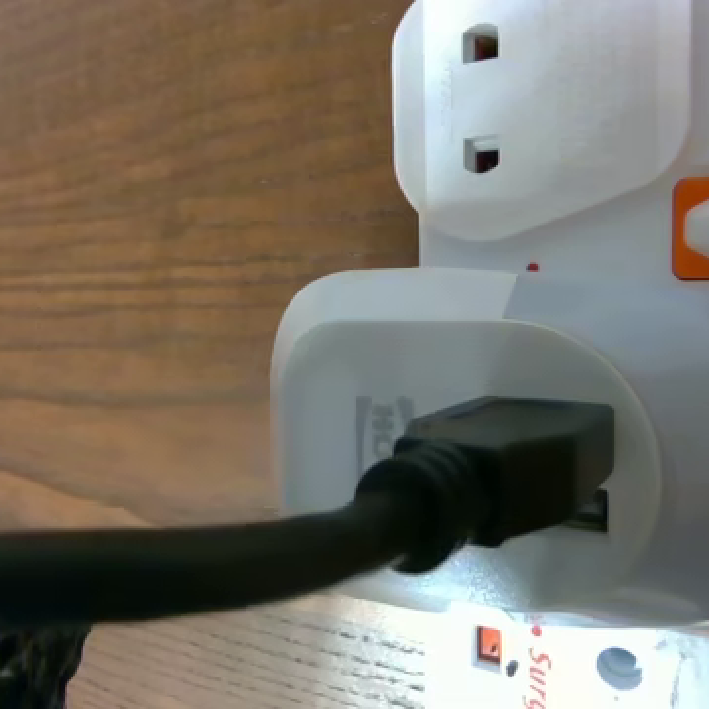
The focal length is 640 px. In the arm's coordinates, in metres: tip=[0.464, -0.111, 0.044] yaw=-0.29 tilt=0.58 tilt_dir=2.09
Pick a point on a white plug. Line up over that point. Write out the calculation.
White plug: at (349, 365)
Spot straight below the gripper: (471, 499)
Offset right in the image ~ -0.001 m
Offset up in the image ~ 0.033 m
Image right, in the arm's axes = (cos(yaw), sin(yaw)) = (cos(-0.29), sin(-0.29)) = (0.958, -0.286)
Image up, in the arm's axes = (-sin(yaw), cos(yaw)) = (0.286, 0.958)
Move = offset right * image right + offset up * image up = -0.001 * (0.958, -0.286) + 0.033 * (0.286, 0.958) = (0.008, 0.032) m
Goal = tip + move = (0.464, -0.111) + (0.008, 0.032) = (0.472, -0.079) m
Distance to move = sqrt(0.008**2 + 0.032**2) = 0.033 m
Already lined up (within 0.02 m)? 0.033 >= 0.02, so no
